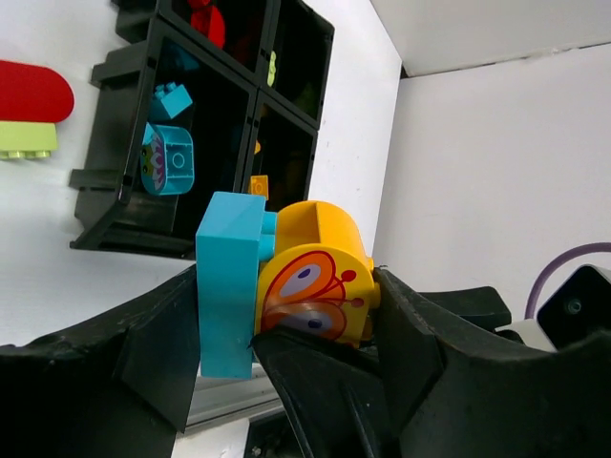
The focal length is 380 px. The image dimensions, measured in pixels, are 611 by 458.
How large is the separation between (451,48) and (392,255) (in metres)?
0.483

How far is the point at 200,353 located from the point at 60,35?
29.5cm

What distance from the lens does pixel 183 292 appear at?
11.4 cm

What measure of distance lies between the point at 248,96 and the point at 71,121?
0.153m

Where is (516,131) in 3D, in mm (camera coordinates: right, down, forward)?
(444, -213, 781)

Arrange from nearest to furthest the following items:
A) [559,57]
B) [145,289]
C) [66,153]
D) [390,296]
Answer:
[390,296], [66,153], [145,289], [559,57]

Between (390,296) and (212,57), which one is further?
(212,57)

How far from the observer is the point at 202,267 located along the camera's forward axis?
4.56 inches

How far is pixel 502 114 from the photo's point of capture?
2.638ft

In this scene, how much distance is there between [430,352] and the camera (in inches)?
3.06

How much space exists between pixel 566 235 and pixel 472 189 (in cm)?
19.9

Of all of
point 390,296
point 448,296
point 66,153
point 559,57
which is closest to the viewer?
point 390,296

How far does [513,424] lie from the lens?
0.053 m

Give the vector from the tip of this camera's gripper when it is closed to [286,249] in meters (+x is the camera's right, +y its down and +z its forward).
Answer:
(0.000, -0.011, -0.031)

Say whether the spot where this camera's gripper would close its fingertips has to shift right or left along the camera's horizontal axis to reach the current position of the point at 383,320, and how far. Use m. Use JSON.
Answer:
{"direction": "right", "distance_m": 0.032}

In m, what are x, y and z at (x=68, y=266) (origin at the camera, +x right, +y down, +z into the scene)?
(-0.197, 0.028, 0.308)

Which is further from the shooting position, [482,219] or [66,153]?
[482,219]

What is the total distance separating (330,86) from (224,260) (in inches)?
23.10

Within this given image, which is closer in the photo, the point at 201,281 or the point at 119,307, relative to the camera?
the point at 119,307

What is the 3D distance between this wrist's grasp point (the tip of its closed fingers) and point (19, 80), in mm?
235

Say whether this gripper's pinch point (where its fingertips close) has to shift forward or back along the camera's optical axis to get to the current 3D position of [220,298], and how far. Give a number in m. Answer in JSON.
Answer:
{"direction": "back", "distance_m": 0.027}

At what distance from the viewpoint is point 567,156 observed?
0.719 meters

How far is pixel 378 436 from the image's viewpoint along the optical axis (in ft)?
0.466

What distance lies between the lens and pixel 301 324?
130mm

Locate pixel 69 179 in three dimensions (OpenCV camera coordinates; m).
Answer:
(-0.193, -0.043, 0.303)

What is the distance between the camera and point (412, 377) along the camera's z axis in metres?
0.089
